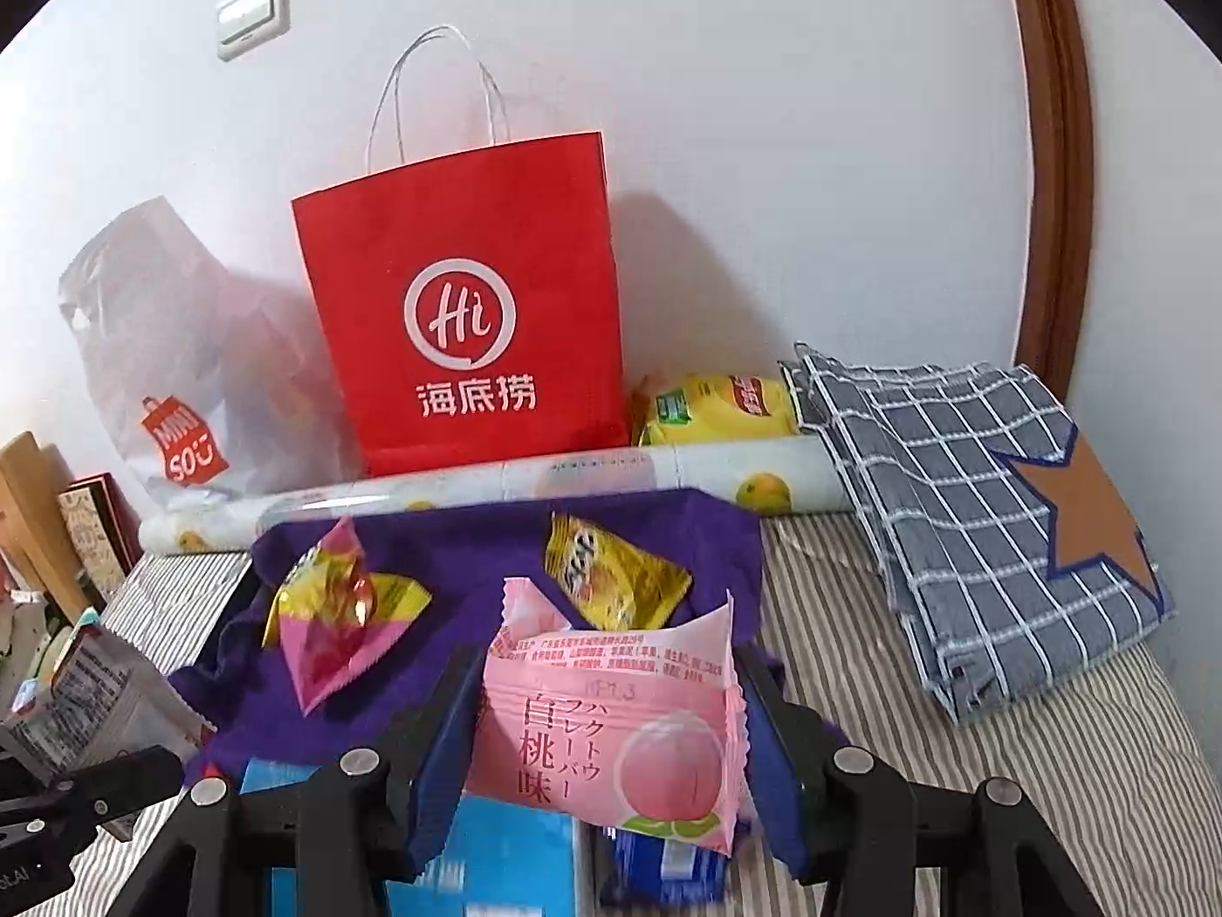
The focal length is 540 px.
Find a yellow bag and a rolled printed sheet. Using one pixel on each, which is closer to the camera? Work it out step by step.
Yellow bag: at (614, 582), depth ≈ 29.6 cm
Rolled printed sheet: at (527, 479), depth ≈ 37.4 cm
Compare the depths: 29.6 < 37.4
Closer to the camera: yellow bag
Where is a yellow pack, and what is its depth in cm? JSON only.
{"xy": [717, 406], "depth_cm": 43.8}
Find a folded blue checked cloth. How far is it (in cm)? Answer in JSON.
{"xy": [978, 518], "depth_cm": 30.9}
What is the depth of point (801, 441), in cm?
38.5
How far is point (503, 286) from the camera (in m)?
0.340
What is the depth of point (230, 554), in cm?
41.2
